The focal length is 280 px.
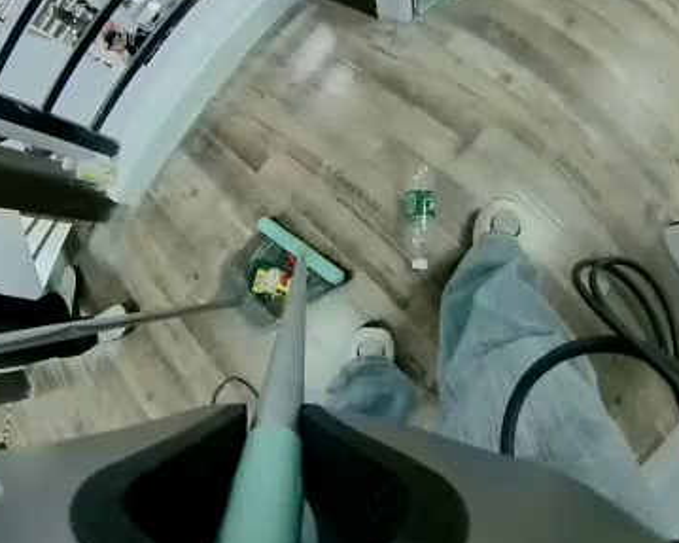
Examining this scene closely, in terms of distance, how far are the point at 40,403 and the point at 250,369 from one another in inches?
64.67

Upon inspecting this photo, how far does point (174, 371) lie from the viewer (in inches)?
33.67

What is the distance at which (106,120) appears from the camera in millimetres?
730

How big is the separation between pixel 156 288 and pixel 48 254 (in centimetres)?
254.8

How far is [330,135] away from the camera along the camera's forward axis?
768 mm

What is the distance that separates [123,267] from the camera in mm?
914

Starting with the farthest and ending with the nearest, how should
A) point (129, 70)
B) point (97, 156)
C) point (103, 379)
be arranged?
point (103, 379)
point (97, 156)
point (129, 70)

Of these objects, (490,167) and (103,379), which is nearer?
(490,167)

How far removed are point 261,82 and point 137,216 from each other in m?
0.672

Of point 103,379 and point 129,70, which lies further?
point 103,379

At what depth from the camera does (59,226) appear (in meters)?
2.433

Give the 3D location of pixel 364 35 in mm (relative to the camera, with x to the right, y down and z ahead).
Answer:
(107, -723, 754)

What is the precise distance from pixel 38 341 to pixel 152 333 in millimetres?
755

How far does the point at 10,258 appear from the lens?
149.7 cm

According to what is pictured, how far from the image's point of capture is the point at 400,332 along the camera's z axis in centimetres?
72.5

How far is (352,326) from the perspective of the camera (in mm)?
748

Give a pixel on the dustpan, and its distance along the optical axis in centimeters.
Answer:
(267, 286), 74.9 centimeters

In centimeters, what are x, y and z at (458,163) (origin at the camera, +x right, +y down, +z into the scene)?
(30.8, -26.9, 70.4)
